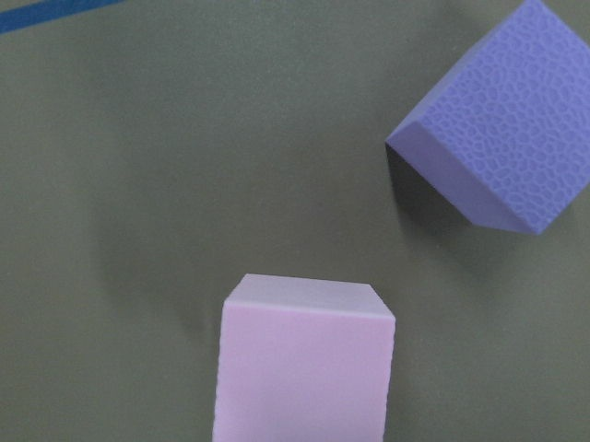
[INFO] the point at (180, 238) range from camera: 21 cm.
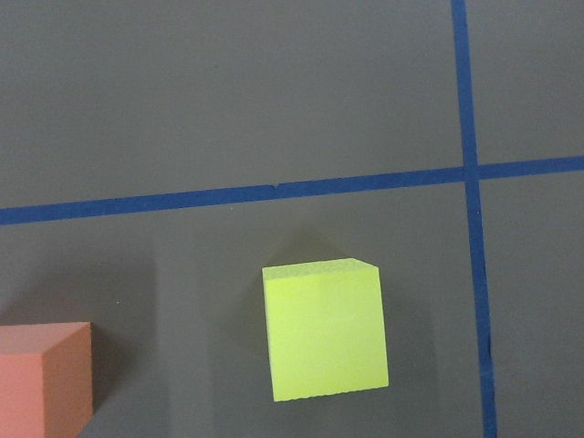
[INFO] the point at (378, 36) range from camera: 28 cm.
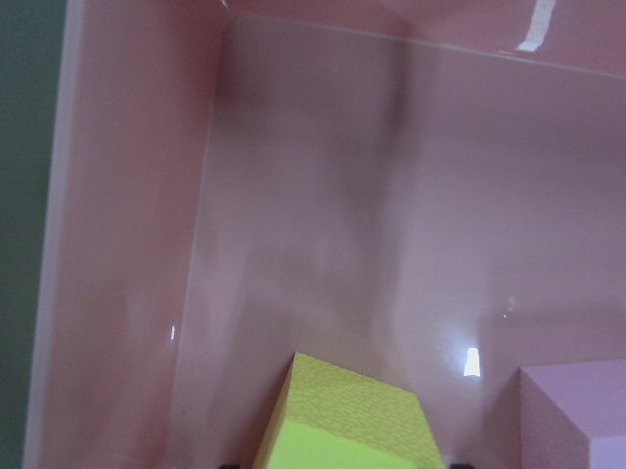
[INFO] the point at (194, 71) range from camera: 18 cm.
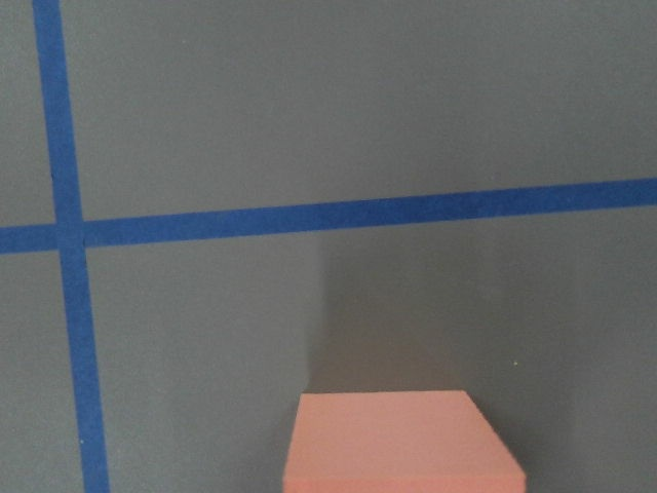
[INFO] the point at (596, 390) range from camera: 19 cm.
